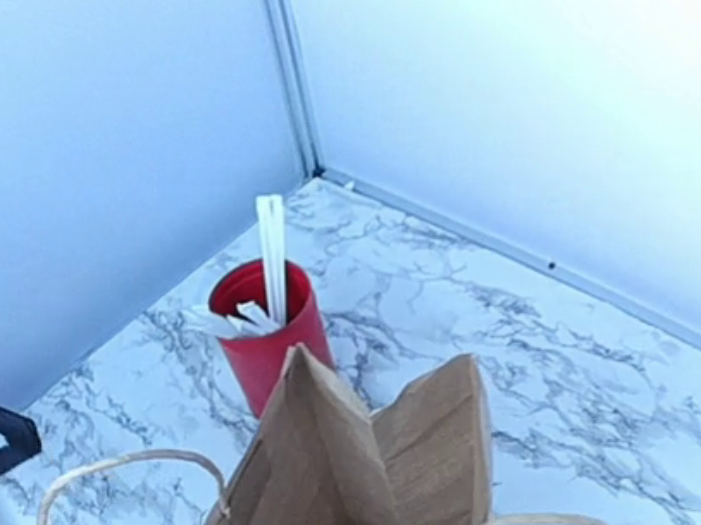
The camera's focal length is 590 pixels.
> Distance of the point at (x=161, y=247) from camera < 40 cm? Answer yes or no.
no
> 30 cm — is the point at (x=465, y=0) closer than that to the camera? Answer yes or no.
no
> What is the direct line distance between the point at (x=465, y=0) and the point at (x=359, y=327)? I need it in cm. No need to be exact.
40 cm
